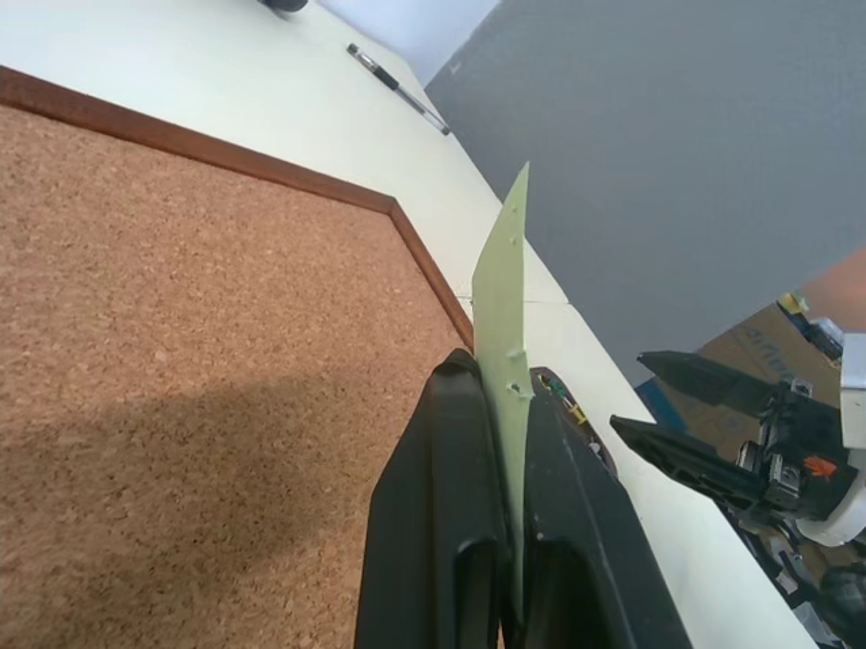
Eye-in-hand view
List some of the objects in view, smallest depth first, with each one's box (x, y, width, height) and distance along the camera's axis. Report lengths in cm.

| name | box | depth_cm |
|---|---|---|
| cork board | [0, 107, 461, 541] | 16.2 |
| black pen | [346, 43, 105, 92] | 57.1 |

